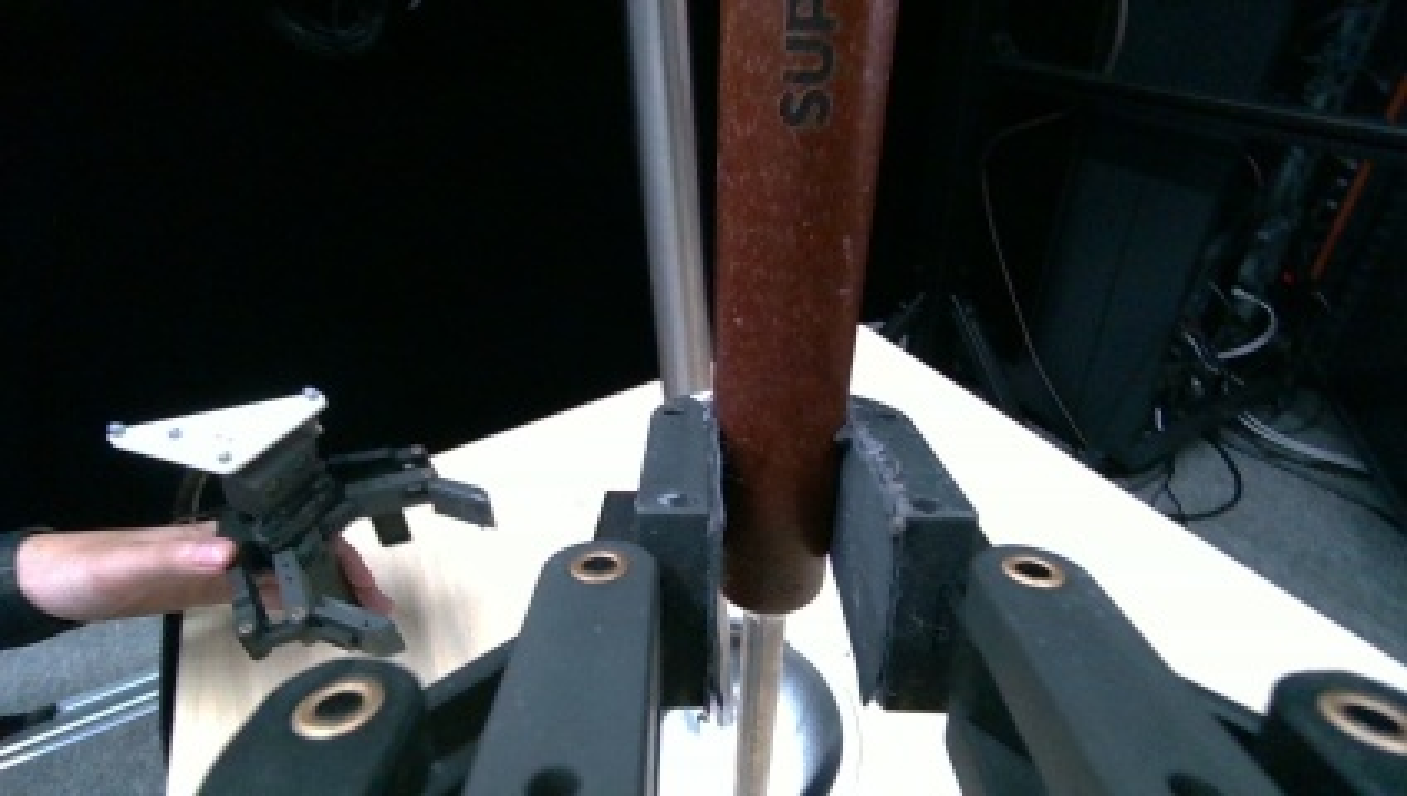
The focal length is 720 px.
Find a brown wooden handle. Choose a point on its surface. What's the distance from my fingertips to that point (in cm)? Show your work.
Where the fingertips would meet: at (759, 439), depth ≈ 11.2 cm
Brown wooden handle: at (808, 48), depth ≈ 7.0 cm
Ahead = object depth − fingertip depth = 7.0 − 11.2 = -4.2 cm
Right of the fingertips ≈ 0.1 cm
Down from the fingertips ≈ -4.1 cm
Total distance = √(ahead² + right² + down²) = √((-4.2)² + 0.1² + (-4.1)²) = 5.9 cm
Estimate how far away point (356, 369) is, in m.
1.025
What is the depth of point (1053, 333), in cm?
139.0
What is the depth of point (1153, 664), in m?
0.054
